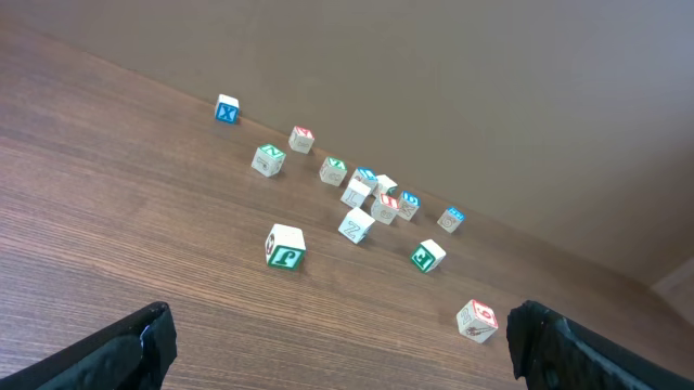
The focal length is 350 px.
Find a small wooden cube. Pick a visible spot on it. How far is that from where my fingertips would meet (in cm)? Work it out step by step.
Where the fingertips would meet: pixel (345, 320), depth ≈ 9.5 cm
Small wooden cube: pixel (478, 325), depth ≈ 38.4 cm
Forward = object depth − fingertip depth = 38.4 − 9.5 = 28.9 cm
Right of the fingertips ≈ 14.3 cm
Down from the fingertips ≈ 10.8 cm
Total distance = √(forward² + right² + down²) = √(28.9² + 14.3² + 10.8²) = 34.0 cm
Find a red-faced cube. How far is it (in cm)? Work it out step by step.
Pixel: (384, 207)
Edges: (373, 203), (396, 214)
Size in the image = √((396 − 373)² + (214 − 203)²) = 25 px
Real size ≈ 3.7 cm
Depth = focal length × real size ÷ size in the image = 350 × 3.7 ÷ 25 = 51.8 cm
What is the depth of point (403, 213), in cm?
55.6
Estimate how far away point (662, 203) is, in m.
0.765
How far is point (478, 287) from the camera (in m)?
0.492
